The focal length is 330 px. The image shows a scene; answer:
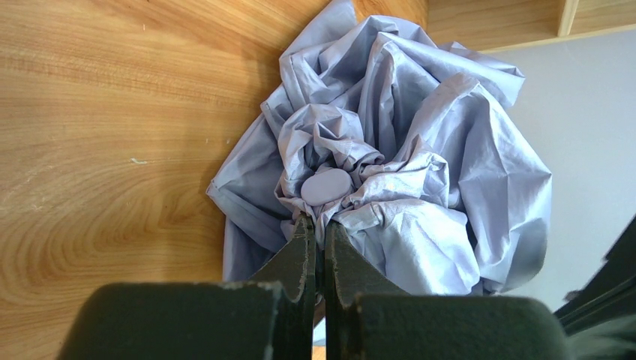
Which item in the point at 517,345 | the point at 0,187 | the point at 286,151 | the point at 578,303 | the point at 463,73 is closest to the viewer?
the point at 517,345

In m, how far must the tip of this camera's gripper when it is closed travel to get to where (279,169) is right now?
0.047

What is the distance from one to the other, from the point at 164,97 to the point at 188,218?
57 millimetres

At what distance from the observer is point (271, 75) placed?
0.211 metres

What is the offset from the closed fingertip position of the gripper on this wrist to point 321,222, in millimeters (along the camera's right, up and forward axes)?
(0, 2, -23)

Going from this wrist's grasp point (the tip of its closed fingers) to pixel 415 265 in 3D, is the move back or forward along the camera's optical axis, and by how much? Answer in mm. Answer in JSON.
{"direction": "back", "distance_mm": 19}

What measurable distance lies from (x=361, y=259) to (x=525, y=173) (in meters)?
0.118

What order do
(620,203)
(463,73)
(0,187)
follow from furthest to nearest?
(620,203) > (463,73) > (0,187)

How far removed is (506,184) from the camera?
0.545ft

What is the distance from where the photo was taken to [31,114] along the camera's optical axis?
104 millimetres

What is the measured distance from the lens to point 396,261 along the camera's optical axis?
0.133m

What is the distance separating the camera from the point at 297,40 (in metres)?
0.212

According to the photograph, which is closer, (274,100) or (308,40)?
(274,100)

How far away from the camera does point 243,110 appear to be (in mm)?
189

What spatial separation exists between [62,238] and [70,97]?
0.164ft

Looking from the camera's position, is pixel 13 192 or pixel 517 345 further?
pixel 13 192

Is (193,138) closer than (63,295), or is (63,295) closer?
(63,295)

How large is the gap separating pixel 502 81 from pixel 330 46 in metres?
0.111

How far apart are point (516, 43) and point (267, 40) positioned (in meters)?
0.489

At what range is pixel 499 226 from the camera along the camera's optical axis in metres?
0.164

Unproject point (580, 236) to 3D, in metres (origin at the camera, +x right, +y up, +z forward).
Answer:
(0.455, -0.094, 0.567)

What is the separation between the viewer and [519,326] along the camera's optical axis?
32 millimetres

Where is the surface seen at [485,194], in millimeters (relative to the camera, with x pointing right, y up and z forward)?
(85, -6, 169)

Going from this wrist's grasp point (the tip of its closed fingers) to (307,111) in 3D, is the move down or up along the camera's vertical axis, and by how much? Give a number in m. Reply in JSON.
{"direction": "up", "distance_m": 0.053}

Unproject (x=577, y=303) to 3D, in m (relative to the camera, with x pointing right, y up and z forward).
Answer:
(0.155, -0.073, 0.195)

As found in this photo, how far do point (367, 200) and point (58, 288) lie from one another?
116mm

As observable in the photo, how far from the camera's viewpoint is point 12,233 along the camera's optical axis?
10.0 centimetres
